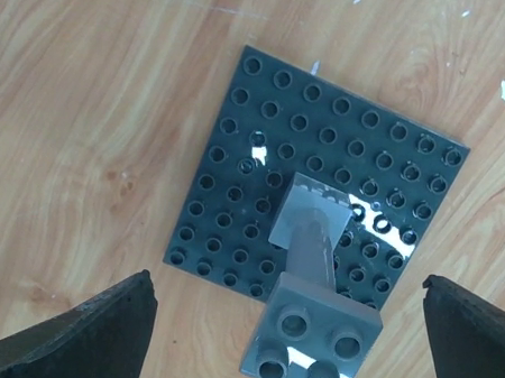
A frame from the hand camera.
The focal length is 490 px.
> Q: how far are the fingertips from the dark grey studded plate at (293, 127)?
11.9cm
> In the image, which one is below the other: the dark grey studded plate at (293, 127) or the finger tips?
the finger tips
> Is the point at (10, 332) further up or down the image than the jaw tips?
down
